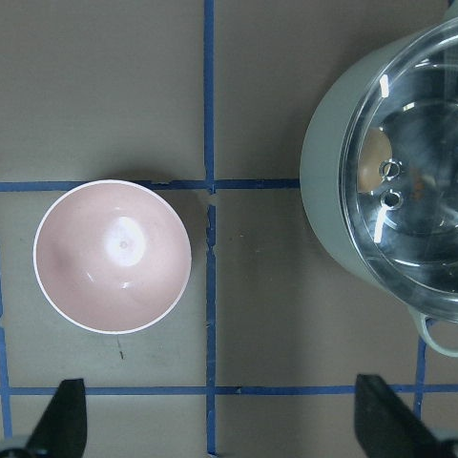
The real width of the pink bowl is roughly six inches.
The pink bowl is at a depth of nineteen inches.
